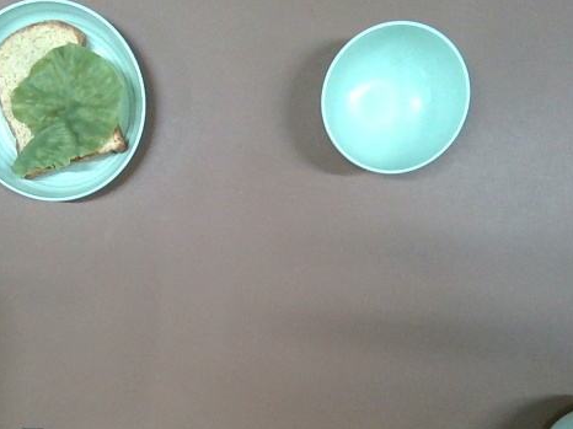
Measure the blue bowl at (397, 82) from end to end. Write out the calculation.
True span ≈ 13.5 cm
Edge pixels: (395, 21), (395, 172)
Span in pixels = 172 - 21 = 151 px
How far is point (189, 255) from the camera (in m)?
0.53
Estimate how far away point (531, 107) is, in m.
0.48
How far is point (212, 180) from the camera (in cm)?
51.7
